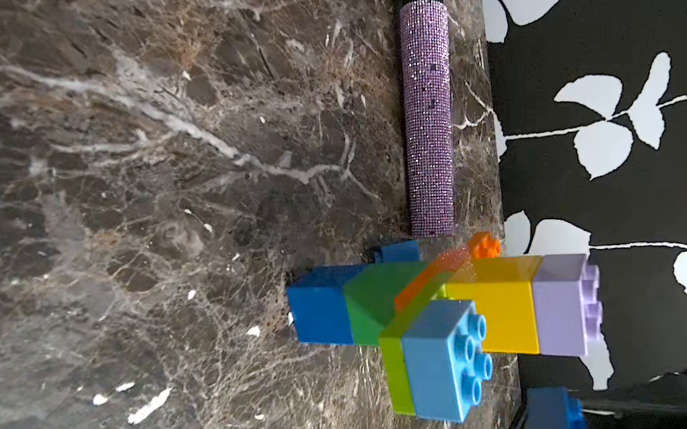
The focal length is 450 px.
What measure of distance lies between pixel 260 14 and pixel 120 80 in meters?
0.096

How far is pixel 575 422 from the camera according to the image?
20.7 cm

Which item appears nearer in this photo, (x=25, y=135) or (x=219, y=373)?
(x=25, y=135)

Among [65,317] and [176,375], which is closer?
[65,317]

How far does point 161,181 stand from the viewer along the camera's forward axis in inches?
7.97

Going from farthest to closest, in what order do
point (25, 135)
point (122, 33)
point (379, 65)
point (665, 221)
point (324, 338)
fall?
point (665, 221) → point (379, 65) → point (324, 338) → point (122, 33) → point (25, 135)

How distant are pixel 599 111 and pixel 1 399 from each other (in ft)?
2.305

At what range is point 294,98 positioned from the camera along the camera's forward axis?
278 millimetres

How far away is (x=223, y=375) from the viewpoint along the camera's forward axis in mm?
217

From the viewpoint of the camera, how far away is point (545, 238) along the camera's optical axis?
680 mm

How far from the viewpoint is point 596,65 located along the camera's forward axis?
62.2cm

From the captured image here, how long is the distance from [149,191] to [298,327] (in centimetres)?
10.6

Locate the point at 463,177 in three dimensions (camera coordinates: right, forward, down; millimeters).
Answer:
(143, 513, -40)

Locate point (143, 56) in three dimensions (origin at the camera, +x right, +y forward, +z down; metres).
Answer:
(-0.080, 0.203, -0.060)

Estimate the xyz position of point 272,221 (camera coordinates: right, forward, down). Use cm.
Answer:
(-3.6, 25.3, 0.4)

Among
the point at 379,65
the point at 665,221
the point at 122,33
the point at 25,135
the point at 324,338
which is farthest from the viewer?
the point at 665,221

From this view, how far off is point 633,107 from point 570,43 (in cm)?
12.9

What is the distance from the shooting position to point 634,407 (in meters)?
0.211

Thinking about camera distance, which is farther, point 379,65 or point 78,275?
point 379,65

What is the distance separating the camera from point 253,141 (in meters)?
0.248

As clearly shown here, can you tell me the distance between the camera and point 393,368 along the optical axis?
0.166 metres

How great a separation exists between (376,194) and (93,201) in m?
0.202
